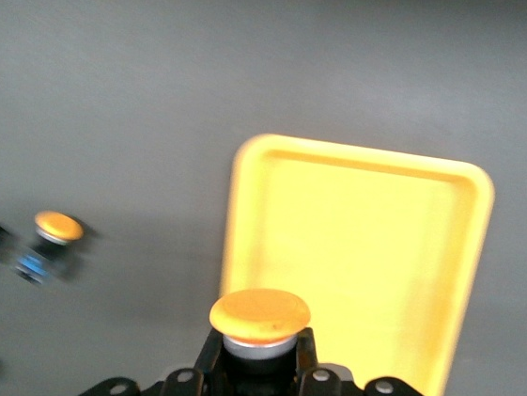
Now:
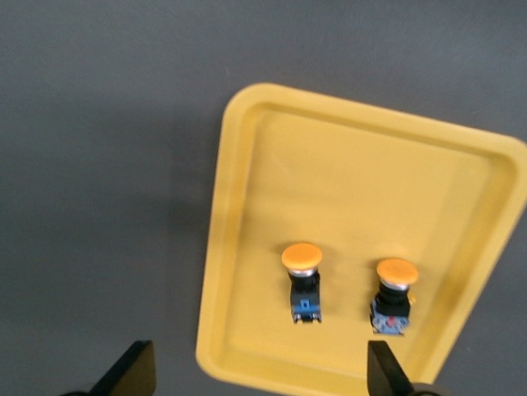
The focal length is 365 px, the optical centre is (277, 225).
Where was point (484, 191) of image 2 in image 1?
[454, 210]
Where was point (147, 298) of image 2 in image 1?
[163, 340]
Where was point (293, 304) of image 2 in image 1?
hidden
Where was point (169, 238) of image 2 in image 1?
[185, 277]
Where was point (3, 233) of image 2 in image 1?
[26, 287]
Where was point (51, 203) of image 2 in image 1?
[75, 253]
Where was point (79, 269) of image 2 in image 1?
[98, 316]
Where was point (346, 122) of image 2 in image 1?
[335, 162]
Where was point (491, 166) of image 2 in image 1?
[456, 188]
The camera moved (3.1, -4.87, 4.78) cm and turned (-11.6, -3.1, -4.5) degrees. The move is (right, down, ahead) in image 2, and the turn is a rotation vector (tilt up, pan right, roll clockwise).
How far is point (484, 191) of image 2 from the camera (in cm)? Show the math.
In image 1: (454, 210)
Lens distortion: small
With the camera's turn undone = (454, 210) rotated by (11.6, 3.1, 4.5) degrees = (488, 149)
Disparity in y = 149 − 191 = -42 px
Pixels from centre = 149 − 225 = -76 px
Depth = (focal length × move down − pixels from centre × move ahead) ÷ disparity = (365 × (-4.87) − (-76) × 4.78) ÷ (-42) = (-1777.55 − (-363.28)) ÷ (-42) = -1414.27 ÷ (-42) = 33.7 cm
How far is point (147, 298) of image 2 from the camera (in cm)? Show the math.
In image 1: (163, 340)
Lens distortion: small
With the camera's turn undone = (163, 340) rotated by (11.6, 3.1, 4.5) degrees = (183, 254)
Disparity in y = 254 − 298 = -44 px
Pixels from centre = 254 − 225 = 29 px
Depth = (focal length × move down − pixels from centre × move ahead) ÷ disparity = (365 × (-4.87) − 29 × 4.78) ÷ (-44) = (-1777.55 − 138.62) ÷ (-44) = -1916.17 ÷ (-44) = 43.5 cm
